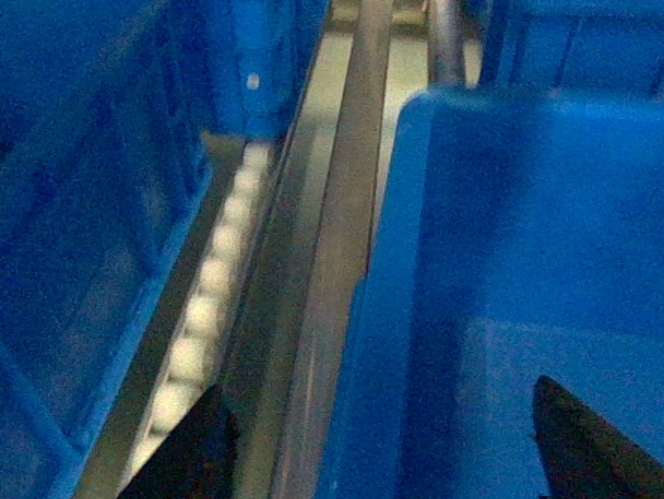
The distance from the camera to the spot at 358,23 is 27.4 in.
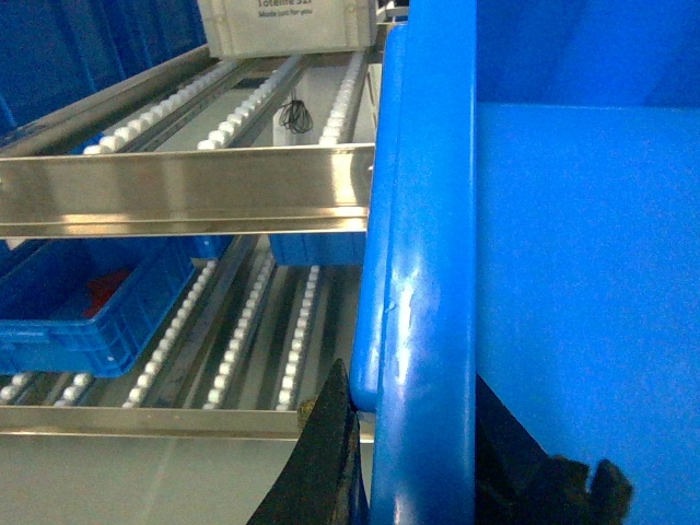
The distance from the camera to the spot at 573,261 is 9.4 in.
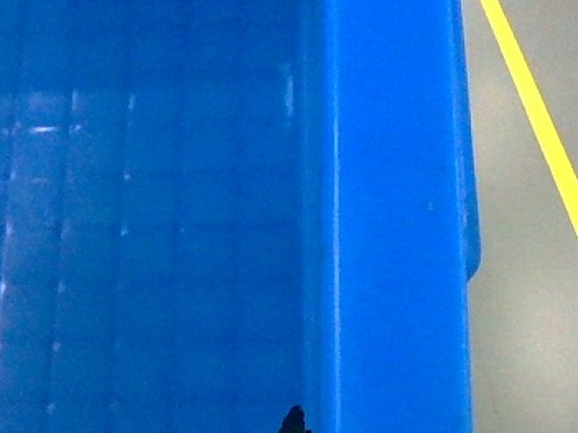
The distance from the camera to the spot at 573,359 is 47.9 in.
